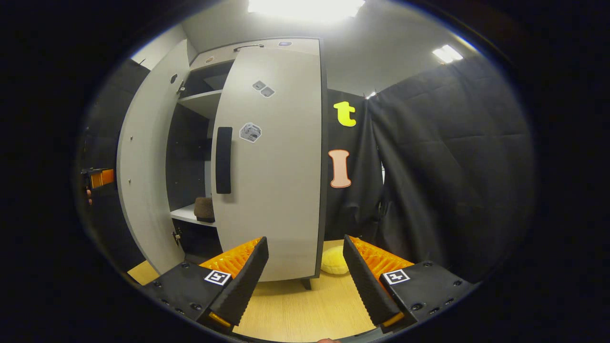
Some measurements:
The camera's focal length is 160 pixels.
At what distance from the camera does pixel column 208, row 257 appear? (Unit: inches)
About 15.2 inches from the camera.
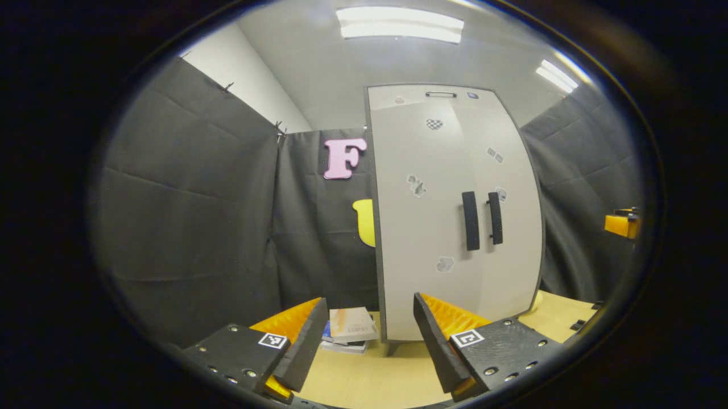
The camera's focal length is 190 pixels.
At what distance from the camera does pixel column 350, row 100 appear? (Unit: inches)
About 93.8 inches from the camera.
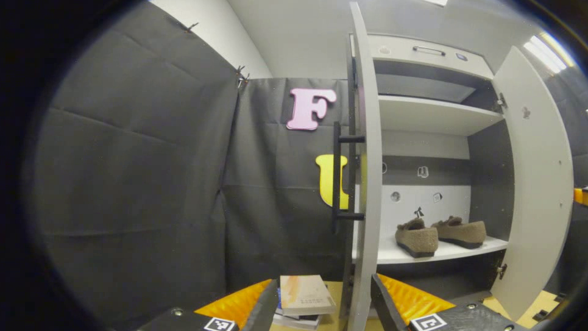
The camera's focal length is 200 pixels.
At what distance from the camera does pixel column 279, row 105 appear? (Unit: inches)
About 44.7 inches from the camera.
